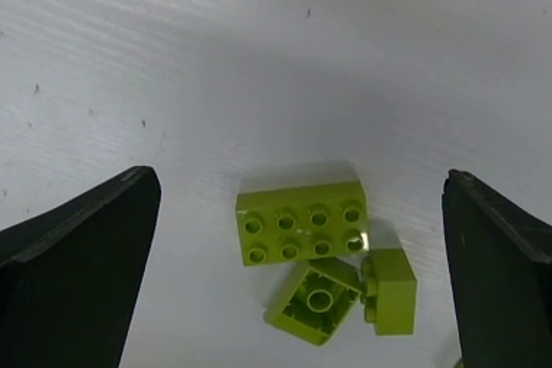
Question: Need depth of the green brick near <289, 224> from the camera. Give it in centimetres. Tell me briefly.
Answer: The estimated depth of the green brick near <289, 224> from the camera is 27 centimetres.

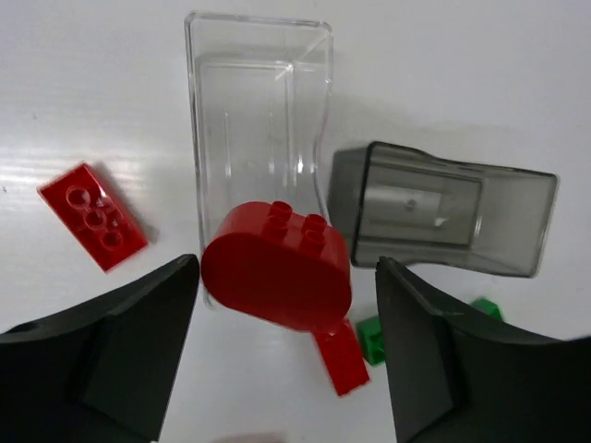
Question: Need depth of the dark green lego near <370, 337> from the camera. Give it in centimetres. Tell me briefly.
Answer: The estimated depth of the dark green lego near <370, 337> from the camera is 30 centimetres.

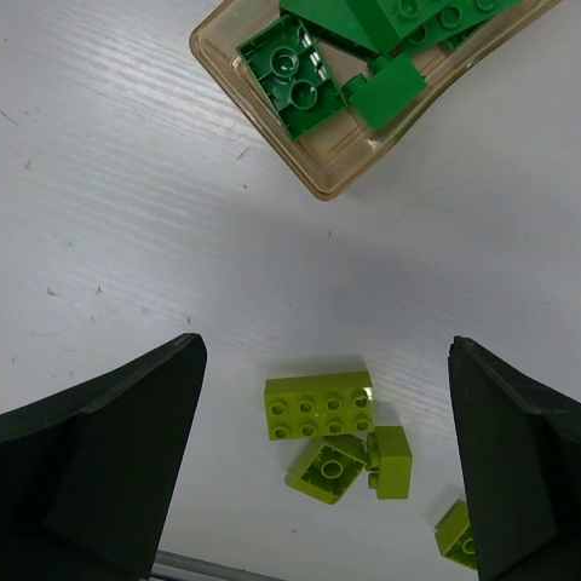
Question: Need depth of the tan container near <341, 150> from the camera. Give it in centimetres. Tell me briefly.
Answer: The estimated depth of the tan container near <341, 150> from the camera is 25 centimetres.

